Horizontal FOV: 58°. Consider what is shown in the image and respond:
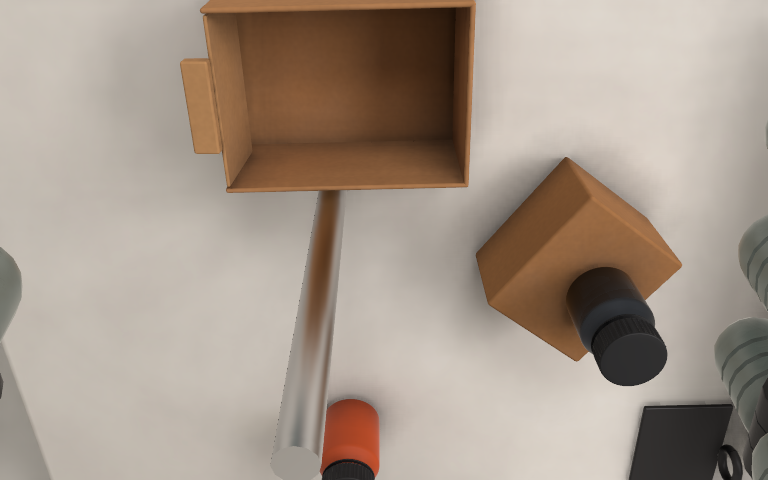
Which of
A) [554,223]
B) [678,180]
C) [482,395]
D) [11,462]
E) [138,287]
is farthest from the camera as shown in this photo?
[11,462]

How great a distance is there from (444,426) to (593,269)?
0.996 ft

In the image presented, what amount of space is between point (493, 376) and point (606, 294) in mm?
243

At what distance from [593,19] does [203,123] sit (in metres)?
0.330

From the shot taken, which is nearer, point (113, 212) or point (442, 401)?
point (113, 212)

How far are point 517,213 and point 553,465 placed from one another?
350 millimetres

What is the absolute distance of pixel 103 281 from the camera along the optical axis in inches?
27.52

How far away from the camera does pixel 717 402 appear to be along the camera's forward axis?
0.783 meters

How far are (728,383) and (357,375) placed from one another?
57.7 cm

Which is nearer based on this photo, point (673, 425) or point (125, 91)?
point (125, 91)

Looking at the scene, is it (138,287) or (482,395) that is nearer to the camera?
(138,287)

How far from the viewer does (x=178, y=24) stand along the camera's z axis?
1.897 feet

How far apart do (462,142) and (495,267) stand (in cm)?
14.0

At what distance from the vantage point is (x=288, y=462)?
32.4 centimetres

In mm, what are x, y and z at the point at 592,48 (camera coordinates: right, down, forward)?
(177, -163, 590)

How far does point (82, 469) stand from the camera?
0.826 metres

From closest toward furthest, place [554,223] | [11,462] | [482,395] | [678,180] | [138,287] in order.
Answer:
[554,223] → [678,180] → [138,287] → [482,395] → [11,462]

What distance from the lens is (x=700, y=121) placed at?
0.622m

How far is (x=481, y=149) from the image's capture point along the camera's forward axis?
0.634m

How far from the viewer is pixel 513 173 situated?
2.118 ft

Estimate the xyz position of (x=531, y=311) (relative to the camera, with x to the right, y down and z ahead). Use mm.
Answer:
(130, 63, 611)

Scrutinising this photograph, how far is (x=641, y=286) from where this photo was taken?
1.967ft

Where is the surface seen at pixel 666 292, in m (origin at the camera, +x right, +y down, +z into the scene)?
(0.289, 0.054, 0.711)
